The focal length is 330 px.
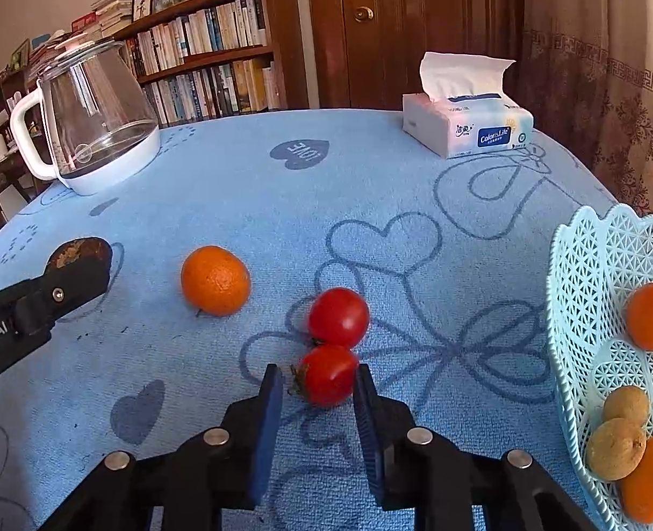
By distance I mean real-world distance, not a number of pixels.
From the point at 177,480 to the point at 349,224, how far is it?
19.2 cm

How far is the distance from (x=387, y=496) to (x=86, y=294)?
135 mm

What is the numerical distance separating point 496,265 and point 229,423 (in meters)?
0.177

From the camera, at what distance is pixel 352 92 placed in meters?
1.202

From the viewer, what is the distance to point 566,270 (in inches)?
5.33

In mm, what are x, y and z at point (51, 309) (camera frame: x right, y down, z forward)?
(-102, 14, 91)

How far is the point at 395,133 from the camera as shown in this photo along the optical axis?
0.354 m

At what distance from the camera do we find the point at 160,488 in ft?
0.182

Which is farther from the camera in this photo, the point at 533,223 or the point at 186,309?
the point at 533,223

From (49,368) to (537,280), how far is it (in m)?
0.318

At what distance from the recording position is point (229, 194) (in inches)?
10.74

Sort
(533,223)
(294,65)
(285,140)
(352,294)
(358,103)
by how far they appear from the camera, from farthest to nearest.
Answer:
(358,103) > (294,65) > (285,140) > (533,223) > (352,294)

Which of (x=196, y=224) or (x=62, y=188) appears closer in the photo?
(x=196, y=224)

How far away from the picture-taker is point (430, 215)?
8.97 inches

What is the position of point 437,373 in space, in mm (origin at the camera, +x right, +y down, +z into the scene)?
(52, 49, 141)

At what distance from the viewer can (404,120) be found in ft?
1.160

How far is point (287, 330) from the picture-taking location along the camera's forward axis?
6.57 inches

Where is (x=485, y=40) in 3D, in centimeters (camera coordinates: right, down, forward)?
(59.3, -85.1, 91.5)

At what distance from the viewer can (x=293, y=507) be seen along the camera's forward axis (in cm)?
10.2

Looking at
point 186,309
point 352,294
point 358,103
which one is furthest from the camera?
point 358,103

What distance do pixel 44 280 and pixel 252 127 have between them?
1.186 feet

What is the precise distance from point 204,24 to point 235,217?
120.7cm
